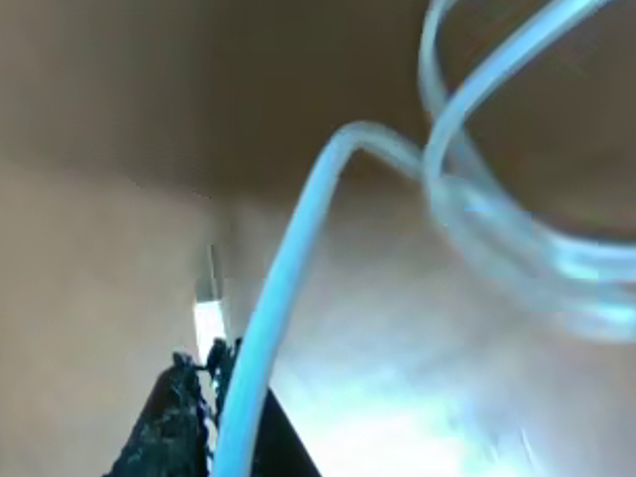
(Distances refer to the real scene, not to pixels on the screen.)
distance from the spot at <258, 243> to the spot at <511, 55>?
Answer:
~0.083 meters
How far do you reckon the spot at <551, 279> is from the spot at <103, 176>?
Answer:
I get 0.123 meters.
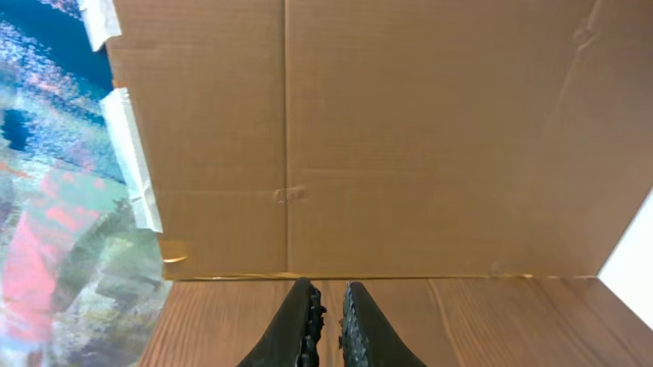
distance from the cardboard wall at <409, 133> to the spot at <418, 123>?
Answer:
~0.018 meters
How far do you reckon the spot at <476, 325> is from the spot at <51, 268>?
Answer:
I get 0.725 meters.
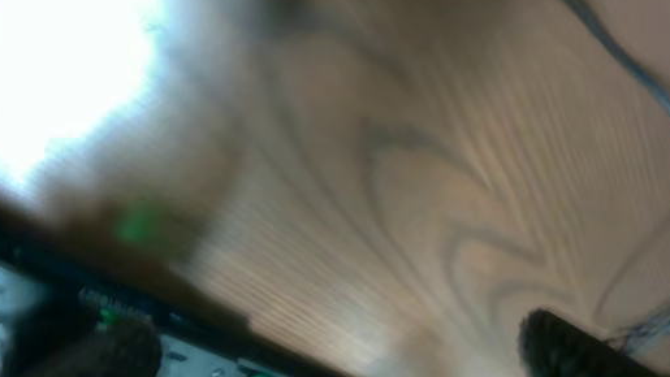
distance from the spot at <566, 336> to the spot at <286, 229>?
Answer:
~0.198 meters
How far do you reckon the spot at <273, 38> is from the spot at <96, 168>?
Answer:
I get 0.110 meters.
